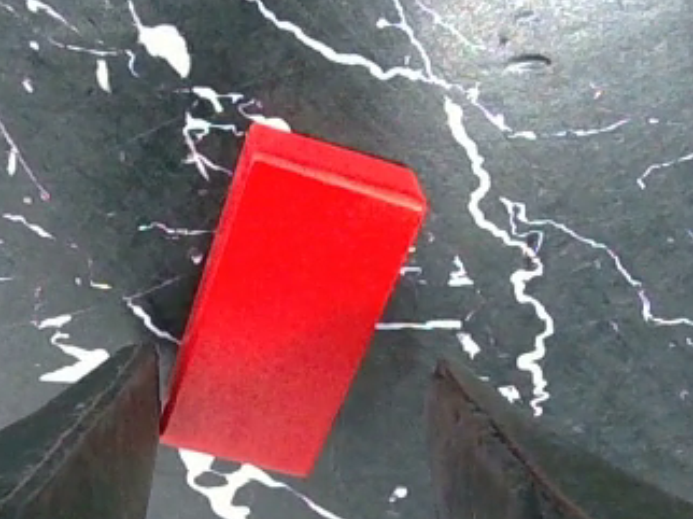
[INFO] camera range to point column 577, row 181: 14.6 cm
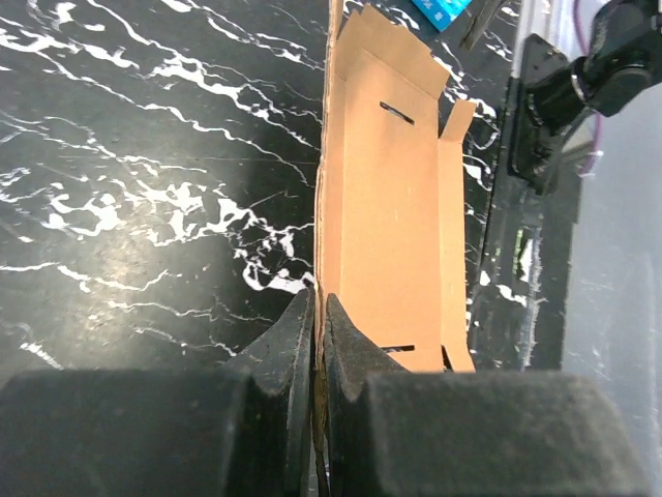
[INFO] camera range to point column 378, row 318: 30.8 cm
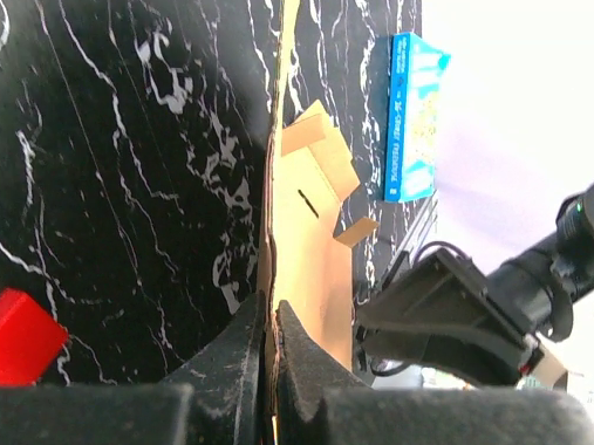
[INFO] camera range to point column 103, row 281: 21.2 cm
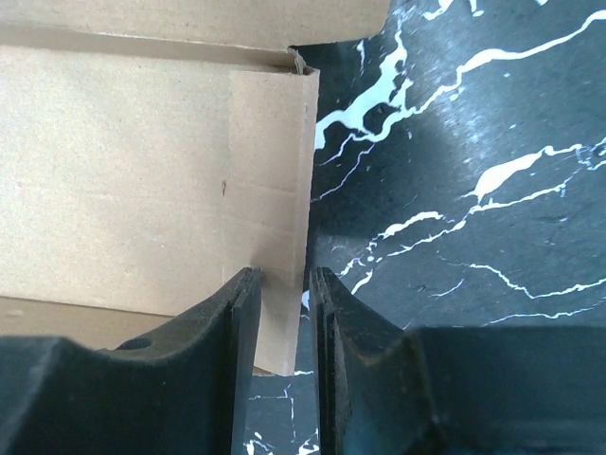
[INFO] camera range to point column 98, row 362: 3.9 cm
